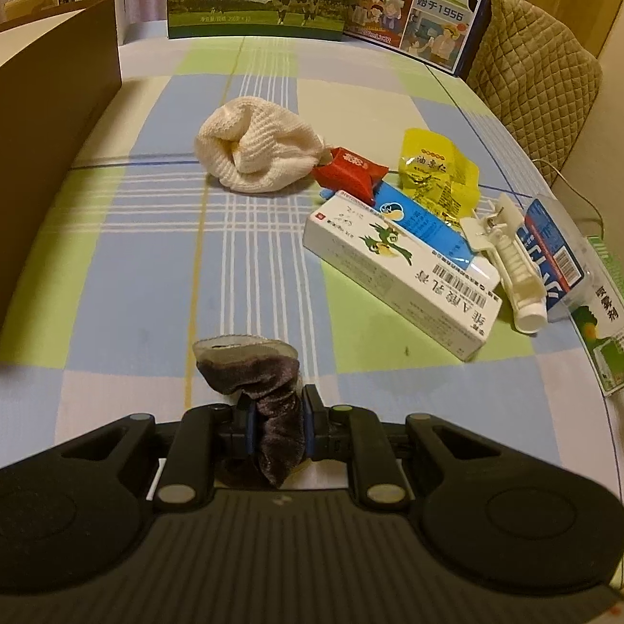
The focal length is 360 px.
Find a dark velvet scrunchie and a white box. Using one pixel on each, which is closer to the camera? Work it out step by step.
Dark velvet scrunchie: pixel (265, 398), depth ≈ 12.2 cm
White box: pixel (402, 273), depth ≈ 18.9 cm
Compare the depths: 12.2 < 18.9
Closer to the camera: dark velvet scrunchie
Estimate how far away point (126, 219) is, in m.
0.223
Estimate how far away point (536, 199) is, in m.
0.214
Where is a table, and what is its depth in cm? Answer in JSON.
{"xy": [138, 269], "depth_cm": 20.3}
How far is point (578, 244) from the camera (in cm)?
19.0
